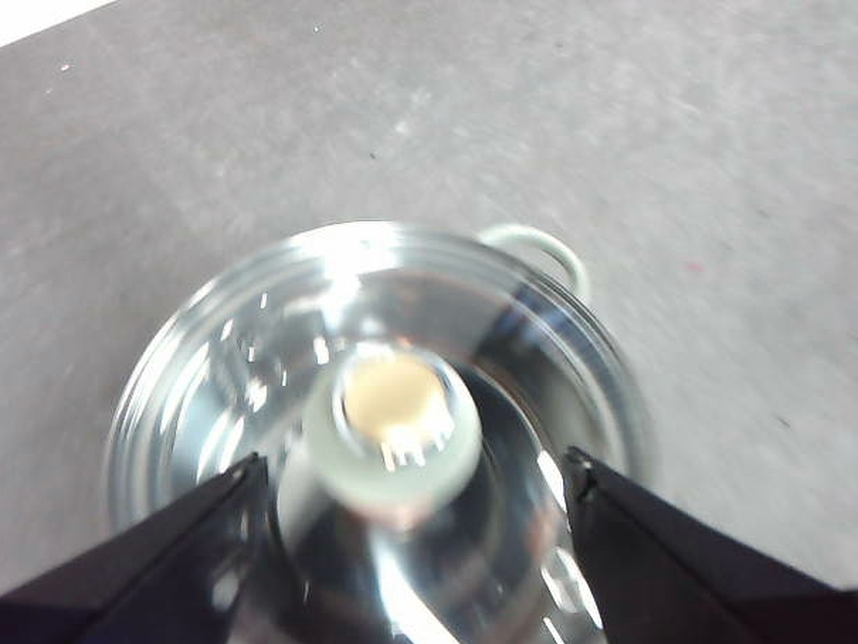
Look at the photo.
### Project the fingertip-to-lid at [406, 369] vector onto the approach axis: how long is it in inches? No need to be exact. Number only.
4

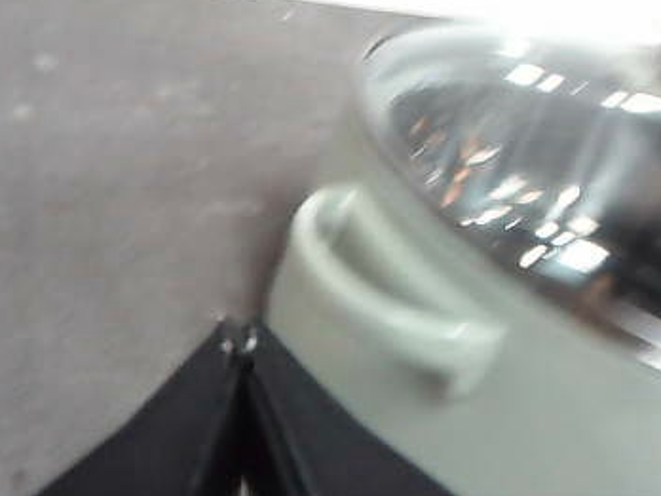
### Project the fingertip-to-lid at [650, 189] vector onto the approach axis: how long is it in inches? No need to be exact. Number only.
10

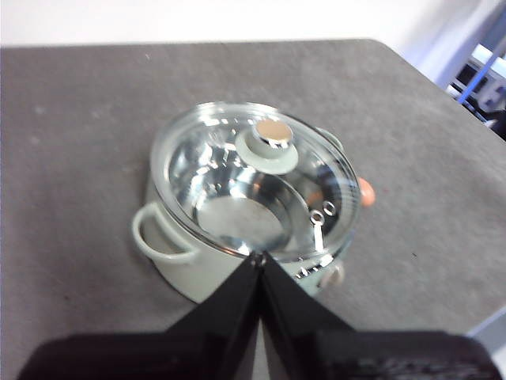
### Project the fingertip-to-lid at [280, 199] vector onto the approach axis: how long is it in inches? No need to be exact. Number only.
14

